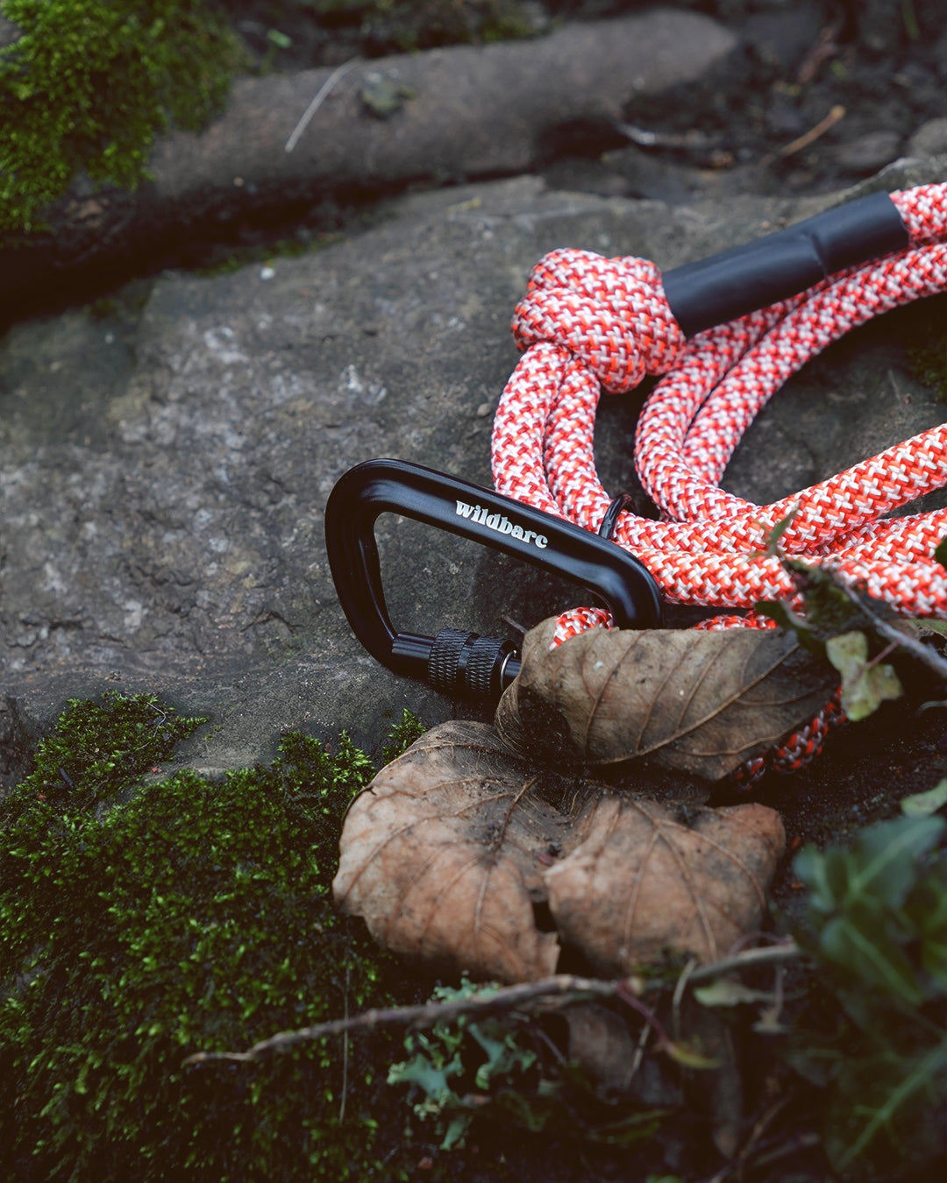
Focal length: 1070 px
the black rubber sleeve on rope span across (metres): 0.016
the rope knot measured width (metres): 0.028
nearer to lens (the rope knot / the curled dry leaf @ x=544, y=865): curled dry leaf
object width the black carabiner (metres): 0.046
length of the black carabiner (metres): 0.074
